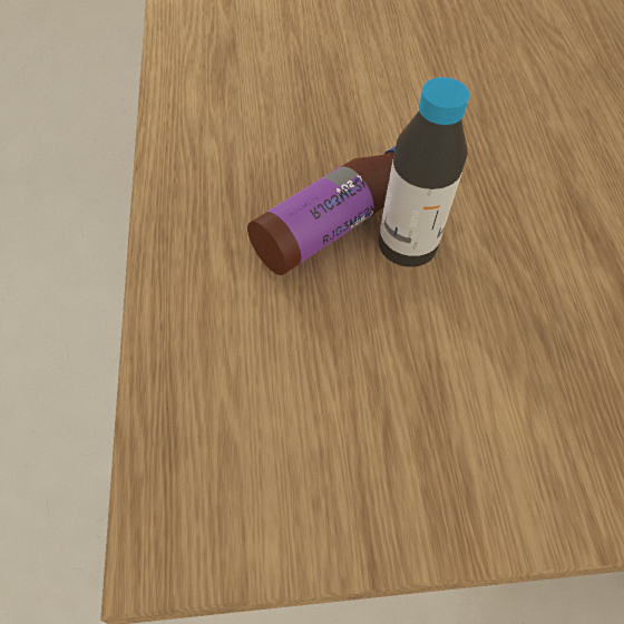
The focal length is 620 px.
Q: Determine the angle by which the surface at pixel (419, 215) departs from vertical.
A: Around 0 degrees.
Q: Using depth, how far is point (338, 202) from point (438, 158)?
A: Around 10 centimetres.
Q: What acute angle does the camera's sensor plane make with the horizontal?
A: Around 33 degrees.
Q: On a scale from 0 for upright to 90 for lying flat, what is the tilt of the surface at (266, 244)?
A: Around 0 degrees.
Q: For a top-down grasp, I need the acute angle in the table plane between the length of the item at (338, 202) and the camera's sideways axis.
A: Around 41 degrees.
